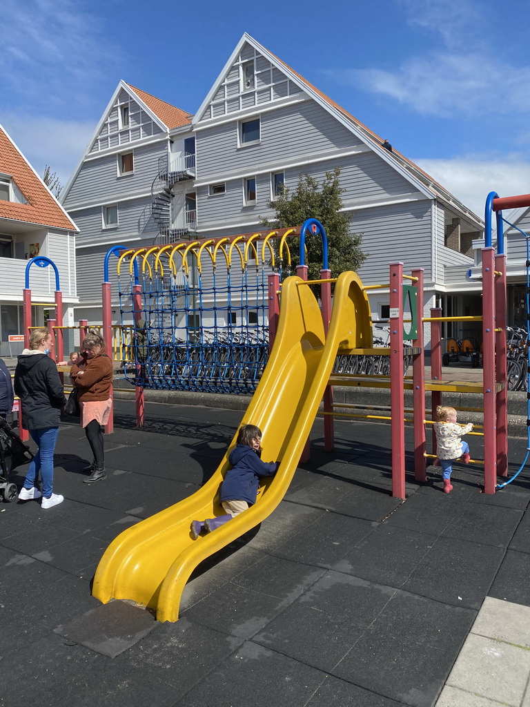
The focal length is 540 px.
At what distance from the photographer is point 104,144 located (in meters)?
30.7

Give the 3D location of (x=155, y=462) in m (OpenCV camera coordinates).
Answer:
(-1.48, 1.48, 7.32)

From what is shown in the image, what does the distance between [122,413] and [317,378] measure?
298 inches

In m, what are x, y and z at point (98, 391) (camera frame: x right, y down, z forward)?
(-2.03, 0.46, 6.62)

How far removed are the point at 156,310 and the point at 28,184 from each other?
18.7 meters

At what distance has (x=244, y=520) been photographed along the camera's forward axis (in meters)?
4.11

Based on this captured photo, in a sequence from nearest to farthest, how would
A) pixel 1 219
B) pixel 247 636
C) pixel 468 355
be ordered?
1. pixel 247 636
2. pixel 468 355
3. pixel 1 219

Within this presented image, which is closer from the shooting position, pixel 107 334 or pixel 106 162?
pixel 107 334

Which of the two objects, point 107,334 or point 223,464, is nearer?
point 223,464

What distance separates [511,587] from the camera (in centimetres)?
366

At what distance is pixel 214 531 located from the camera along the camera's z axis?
152 inches

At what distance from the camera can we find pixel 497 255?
6.12m

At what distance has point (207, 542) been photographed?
12.1ft

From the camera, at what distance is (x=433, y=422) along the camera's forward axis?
19.1 feet

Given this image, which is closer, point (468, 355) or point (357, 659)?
point (357, 659)

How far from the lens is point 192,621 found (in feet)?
10.9

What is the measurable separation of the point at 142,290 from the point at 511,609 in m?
7.97

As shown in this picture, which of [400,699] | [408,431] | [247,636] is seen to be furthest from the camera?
[408,431]

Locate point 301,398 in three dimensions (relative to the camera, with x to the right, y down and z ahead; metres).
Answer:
(0.42, 0.52, 6.32)

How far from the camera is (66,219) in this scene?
24562 millimetres

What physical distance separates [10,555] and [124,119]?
98.9ft

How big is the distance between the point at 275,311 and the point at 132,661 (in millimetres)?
4843

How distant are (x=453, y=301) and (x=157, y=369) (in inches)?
686
